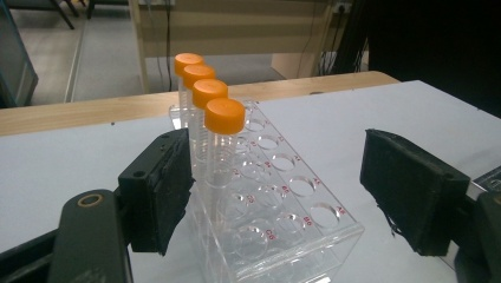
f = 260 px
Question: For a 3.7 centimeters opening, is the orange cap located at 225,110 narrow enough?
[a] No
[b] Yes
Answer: b

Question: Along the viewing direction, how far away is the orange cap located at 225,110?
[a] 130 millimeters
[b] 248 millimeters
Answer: a

